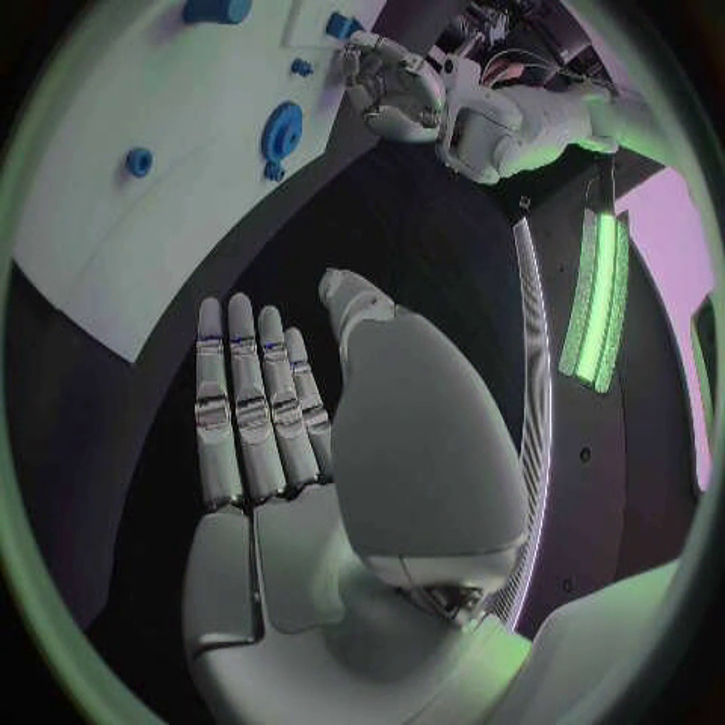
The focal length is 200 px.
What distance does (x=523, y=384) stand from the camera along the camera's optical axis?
1492 mm

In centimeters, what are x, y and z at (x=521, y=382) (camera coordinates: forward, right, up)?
(147.9, 149.4, -15.3)

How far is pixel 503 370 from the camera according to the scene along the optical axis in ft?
4.32

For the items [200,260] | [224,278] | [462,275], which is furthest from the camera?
[462,275]

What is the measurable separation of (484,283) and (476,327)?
16.00 inches

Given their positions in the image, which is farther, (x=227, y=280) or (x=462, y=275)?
(x=462, y=275)

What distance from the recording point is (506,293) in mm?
1582

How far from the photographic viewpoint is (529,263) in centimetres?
187.8

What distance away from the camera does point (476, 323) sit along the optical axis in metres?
1.21

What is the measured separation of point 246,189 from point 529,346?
2.40 meters

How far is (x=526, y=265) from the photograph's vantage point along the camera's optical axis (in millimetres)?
1904

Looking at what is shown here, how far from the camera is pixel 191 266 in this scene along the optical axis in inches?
6.47

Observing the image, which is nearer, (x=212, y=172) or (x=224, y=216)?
(x=212, y=172)

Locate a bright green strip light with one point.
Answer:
(595, 295)

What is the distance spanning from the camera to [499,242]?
5.742ft

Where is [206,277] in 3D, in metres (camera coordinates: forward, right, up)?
(0.218, -0.201, 0.091)

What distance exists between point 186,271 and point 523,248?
10.499ft

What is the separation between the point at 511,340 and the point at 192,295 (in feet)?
6.59
